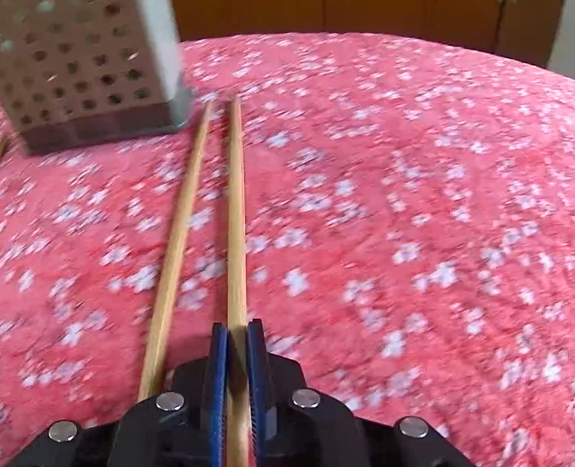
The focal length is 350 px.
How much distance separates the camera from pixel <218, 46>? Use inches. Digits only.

11.1

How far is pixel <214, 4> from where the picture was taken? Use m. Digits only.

1.095

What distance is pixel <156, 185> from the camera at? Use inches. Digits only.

6.9

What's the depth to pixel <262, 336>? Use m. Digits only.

0.106

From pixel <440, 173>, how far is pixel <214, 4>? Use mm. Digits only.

1285

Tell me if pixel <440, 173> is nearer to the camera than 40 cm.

Yep

